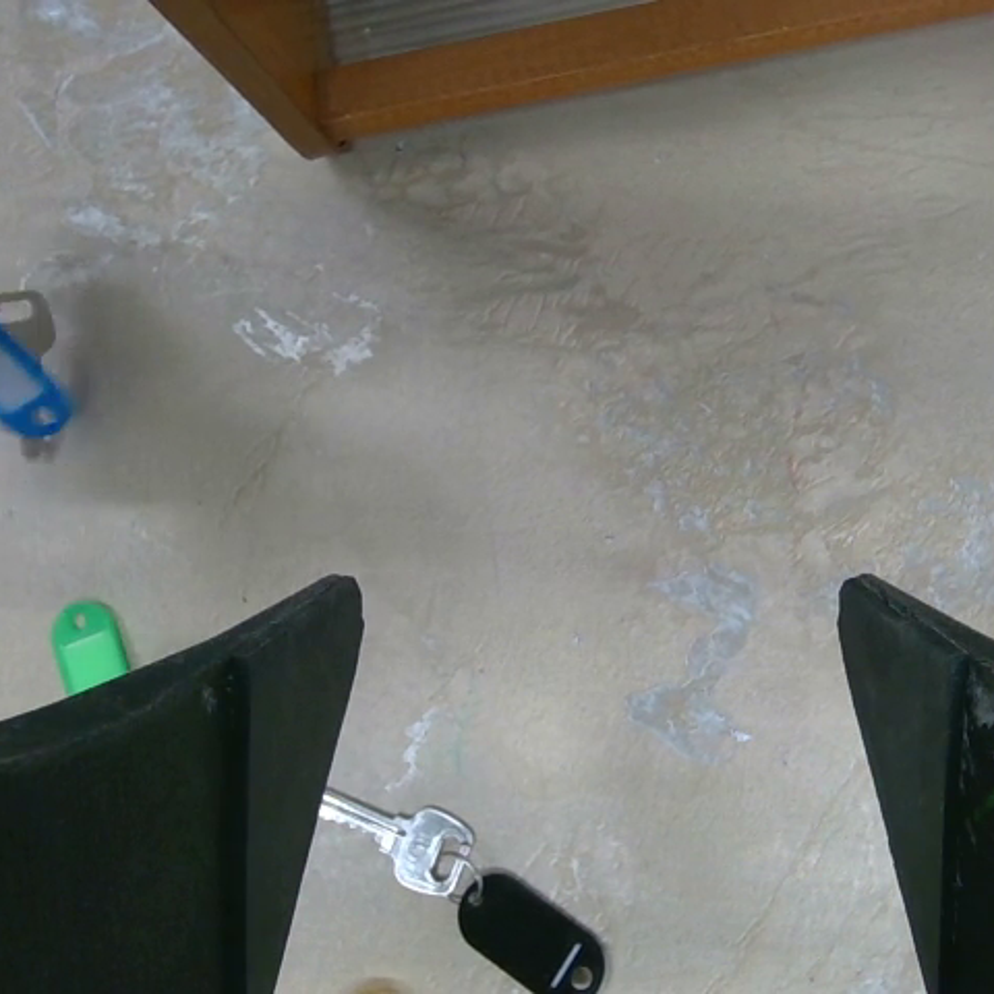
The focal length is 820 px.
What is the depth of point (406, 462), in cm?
25.3
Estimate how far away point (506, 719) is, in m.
0.250
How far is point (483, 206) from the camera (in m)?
0.253
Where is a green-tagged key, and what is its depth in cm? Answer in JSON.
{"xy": [85, 636], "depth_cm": 25.6}
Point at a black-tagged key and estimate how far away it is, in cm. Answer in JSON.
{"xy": [545, 951], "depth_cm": 24.3}
